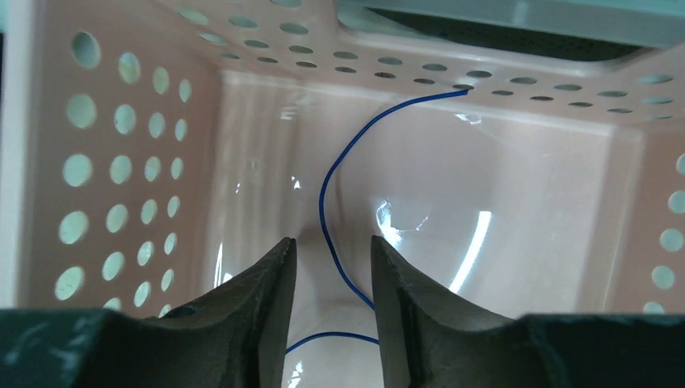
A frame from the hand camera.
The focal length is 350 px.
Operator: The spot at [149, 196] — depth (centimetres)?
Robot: 11.6
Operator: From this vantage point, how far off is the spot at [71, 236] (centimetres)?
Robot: 8.9
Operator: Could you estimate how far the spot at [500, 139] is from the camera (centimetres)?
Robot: 15.1
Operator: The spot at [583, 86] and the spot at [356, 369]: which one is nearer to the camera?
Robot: spot at [583, 86]
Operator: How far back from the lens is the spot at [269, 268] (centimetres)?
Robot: 10.4
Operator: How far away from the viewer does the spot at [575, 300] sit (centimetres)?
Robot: 15.7
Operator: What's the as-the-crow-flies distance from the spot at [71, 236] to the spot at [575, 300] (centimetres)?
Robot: 19.2
